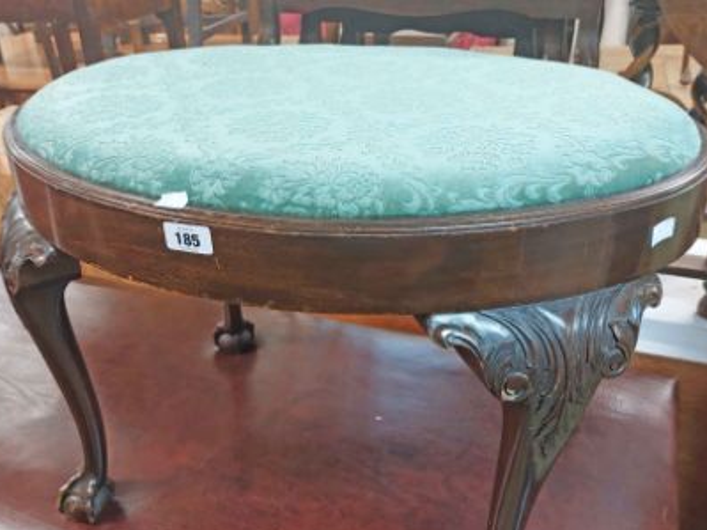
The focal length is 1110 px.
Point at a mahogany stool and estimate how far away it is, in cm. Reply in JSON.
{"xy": [369, 227], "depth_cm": 90.2}
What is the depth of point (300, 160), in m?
0.93
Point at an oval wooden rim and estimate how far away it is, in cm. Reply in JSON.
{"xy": [378, 224], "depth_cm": 90.1}
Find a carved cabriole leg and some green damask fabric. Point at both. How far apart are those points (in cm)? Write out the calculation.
Carved cabriole leg: at (537, 419), depth ≈ 100.9 cm
Green damask fabric: at (353, 132), depth ≈ 98.0 cm
Offset across the image ≈ 30.7 cm
Depth offset = 100.9 − 98.0 = 2.9 cm
Total distance = √(offset across the image² + depth offset²) = √(30.7² + 2.9²) = 30.8 cm
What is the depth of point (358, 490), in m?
1.42
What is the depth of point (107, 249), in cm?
100.6
